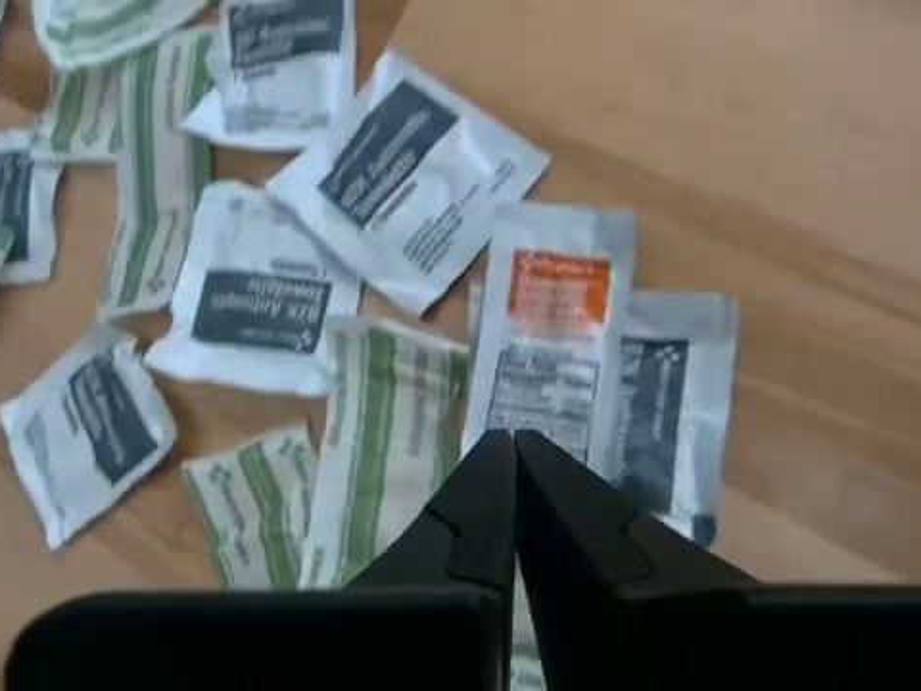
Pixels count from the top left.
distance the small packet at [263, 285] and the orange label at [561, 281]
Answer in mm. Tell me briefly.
I get 77 mm.
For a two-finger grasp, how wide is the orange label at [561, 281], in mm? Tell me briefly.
It measures about 20 mm.
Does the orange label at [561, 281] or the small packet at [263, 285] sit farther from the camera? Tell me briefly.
The small packet sits farther back.
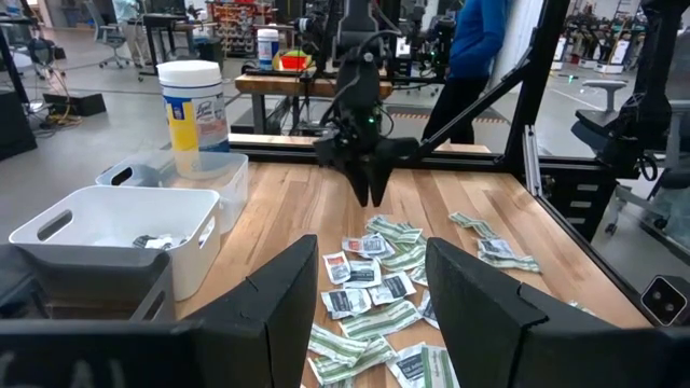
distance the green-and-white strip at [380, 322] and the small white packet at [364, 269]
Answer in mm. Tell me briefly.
I get 89 mm.
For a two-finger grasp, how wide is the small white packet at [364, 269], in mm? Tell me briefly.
It measures about 39 mm.
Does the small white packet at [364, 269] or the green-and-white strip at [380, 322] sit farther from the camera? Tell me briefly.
The small white packet sits farther back.
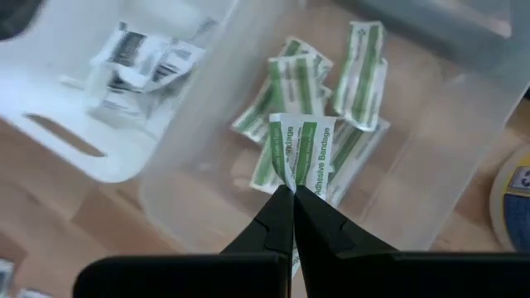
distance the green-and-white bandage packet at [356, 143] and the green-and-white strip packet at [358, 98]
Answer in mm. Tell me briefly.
I get 32 mm.
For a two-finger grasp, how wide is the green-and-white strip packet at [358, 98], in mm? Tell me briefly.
It measures about 30 mm.
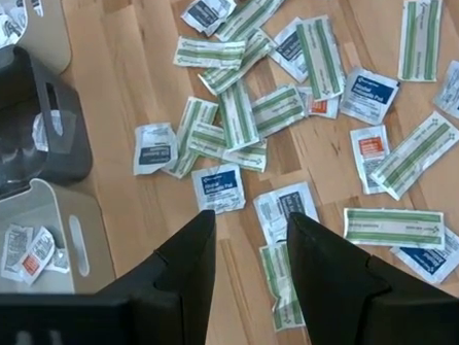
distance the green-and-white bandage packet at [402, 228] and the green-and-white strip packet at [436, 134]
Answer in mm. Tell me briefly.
I get 94 mm.
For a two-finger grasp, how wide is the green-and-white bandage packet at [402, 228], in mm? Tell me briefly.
It measures about 32 mm.
